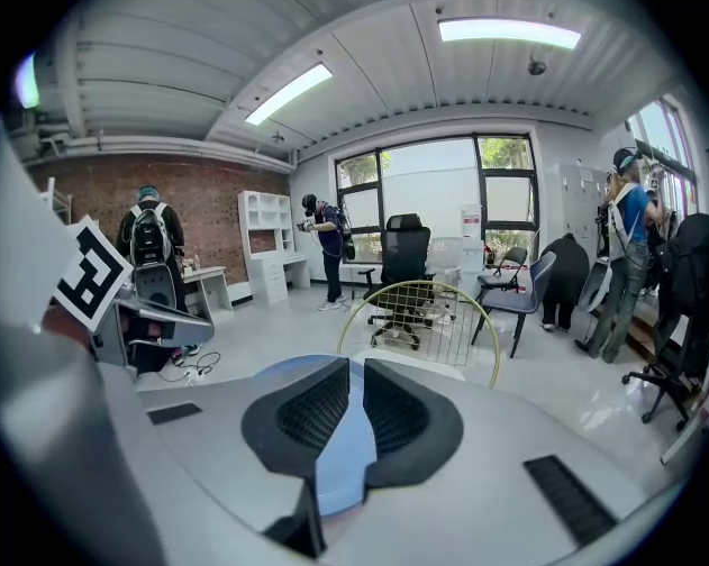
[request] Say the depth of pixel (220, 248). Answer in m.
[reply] Pixel (220, 248) sits about 2.351 meters away.
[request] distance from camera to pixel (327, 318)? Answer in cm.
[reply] About 202.8 centimeters from the camera.
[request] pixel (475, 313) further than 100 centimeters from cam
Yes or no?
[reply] yes
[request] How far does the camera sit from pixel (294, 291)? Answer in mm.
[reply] 3202 millimeters.
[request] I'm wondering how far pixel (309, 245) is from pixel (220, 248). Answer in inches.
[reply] They're about 66.1 inches apart.
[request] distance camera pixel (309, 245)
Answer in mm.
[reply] Somewhere near 3437 millimeters.
